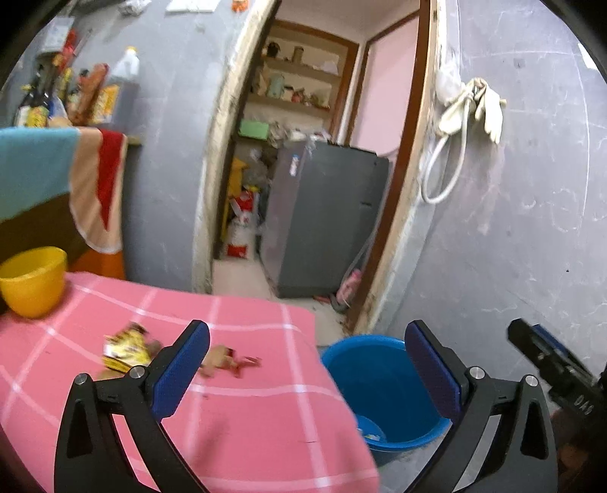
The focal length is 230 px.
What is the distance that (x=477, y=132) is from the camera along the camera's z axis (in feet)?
1.922

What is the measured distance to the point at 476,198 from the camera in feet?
2.053

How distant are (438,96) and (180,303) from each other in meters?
1.007

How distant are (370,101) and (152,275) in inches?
67.66

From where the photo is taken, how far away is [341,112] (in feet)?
5.528

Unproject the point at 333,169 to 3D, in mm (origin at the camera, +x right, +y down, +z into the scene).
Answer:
(137, -411, 1055)

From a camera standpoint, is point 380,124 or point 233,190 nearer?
point 380,124

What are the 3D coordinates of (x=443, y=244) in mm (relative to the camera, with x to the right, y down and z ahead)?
(528, -42, 774)

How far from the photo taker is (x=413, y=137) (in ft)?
2.482

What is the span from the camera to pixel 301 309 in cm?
36.9

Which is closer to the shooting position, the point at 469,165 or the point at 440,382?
the point at 440,382

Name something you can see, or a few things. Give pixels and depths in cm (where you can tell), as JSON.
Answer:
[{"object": "grey wall", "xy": [531, 228]}, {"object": "blue bucket", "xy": [383, 383], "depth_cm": 46.5}, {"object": "yellow bowl", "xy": [32, 281]}, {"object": "pink checked table", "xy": [247, 417], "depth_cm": 17.0}, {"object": "yellow wrapper", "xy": [125, 351], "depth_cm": 17.7}, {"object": "grey appliance", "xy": [323, 216], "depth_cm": 113.9}]

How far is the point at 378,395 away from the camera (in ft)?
1.566

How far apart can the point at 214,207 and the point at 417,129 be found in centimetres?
79.9

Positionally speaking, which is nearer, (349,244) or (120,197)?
(120,197)

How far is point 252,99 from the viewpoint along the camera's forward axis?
5.060 feet

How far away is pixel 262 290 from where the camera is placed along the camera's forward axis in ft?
4.353

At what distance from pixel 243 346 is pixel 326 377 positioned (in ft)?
0.349
